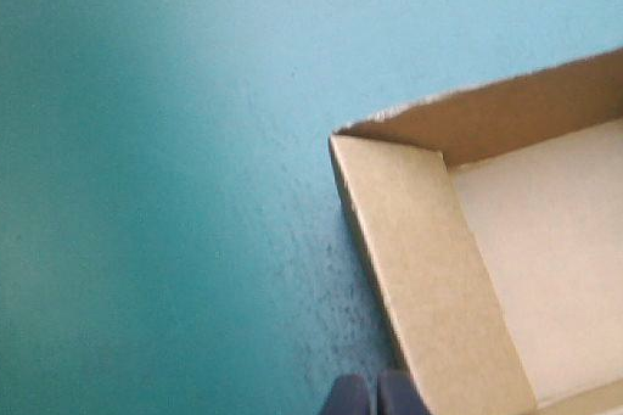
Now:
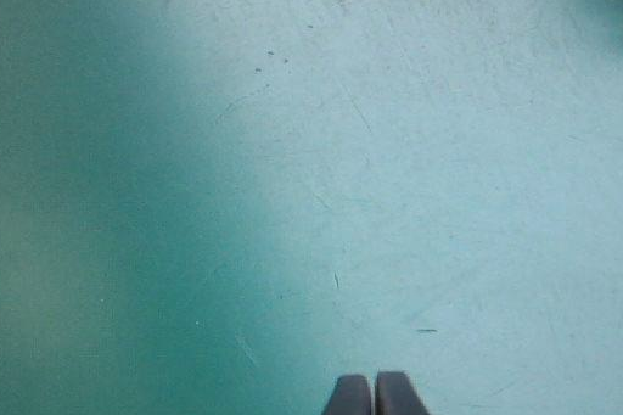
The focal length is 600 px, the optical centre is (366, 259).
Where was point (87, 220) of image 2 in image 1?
out of view
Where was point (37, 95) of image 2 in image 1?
out of view
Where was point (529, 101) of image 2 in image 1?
out of view
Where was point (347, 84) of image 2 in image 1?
out of view
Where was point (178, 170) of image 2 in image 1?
out of view
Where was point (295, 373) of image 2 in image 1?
out of view
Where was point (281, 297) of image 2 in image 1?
out of view
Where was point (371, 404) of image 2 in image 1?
on the gripper
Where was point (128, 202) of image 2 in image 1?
out of view
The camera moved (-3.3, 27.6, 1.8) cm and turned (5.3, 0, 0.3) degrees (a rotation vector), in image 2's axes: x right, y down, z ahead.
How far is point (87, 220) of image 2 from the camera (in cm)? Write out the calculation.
Match in image 1: out of view, so can't triangulate
Depth: about 30.4 cm
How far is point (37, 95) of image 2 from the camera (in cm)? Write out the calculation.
Match in image 1: out of view, so can't triangulate
Depth: about 33.4 cm
